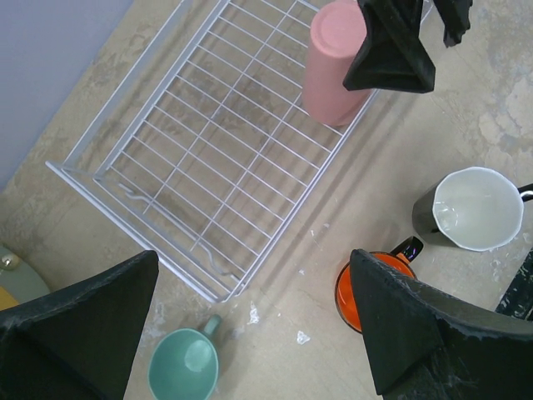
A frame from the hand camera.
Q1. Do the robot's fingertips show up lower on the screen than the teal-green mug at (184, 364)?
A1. nope

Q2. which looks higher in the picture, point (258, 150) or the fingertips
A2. point (258, 150)

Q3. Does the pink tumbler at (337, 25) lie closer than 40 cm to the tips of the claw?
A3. yep

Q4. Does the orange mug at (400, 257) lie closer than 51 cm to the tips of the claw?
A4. yep

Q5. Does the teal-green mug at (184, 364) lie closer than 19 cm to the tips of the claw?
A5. nope

